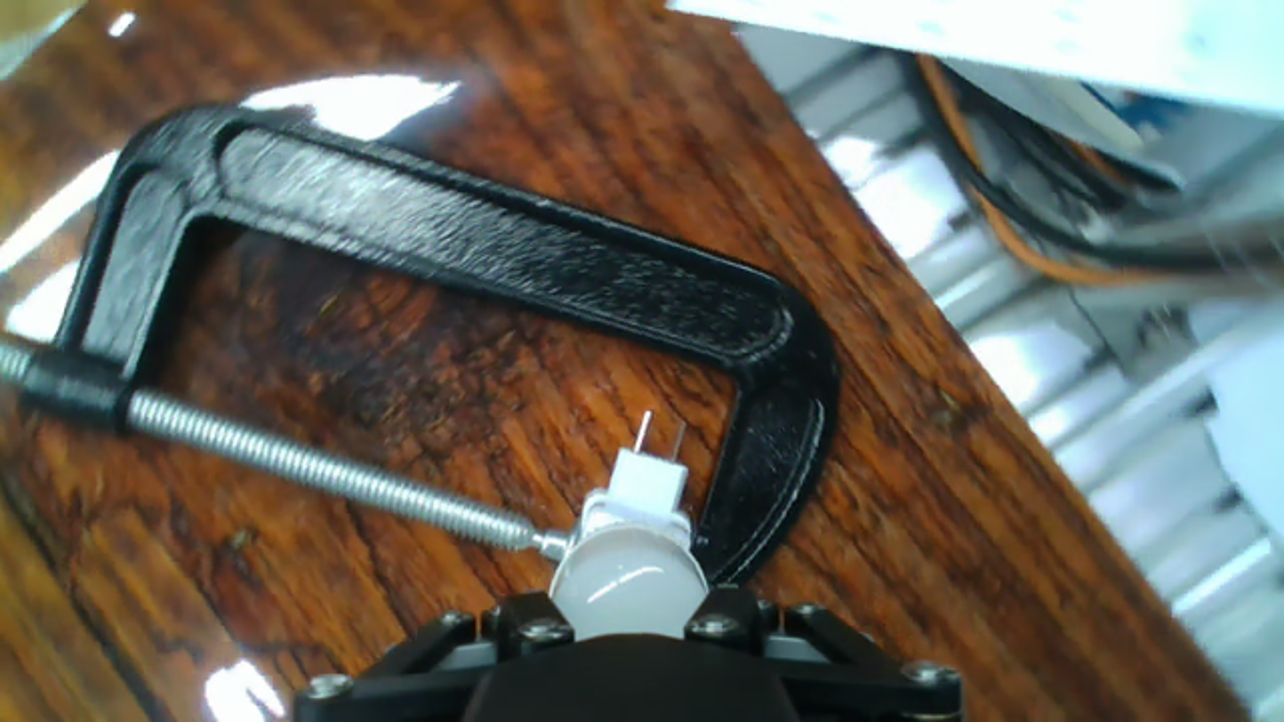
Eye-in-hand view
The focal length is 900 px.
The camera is 36.7 cm above the tabletop.
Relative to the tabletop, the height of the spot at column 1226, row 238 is 11.1 cm.
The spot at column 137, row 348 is 2.0 cm above the tabletop.
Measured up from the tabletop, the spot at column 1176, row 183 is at 5.0 cm.
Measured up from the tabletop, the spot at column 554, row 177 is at 0.0 cm.
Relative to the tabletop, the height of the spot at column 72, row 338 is 1.7 cm.
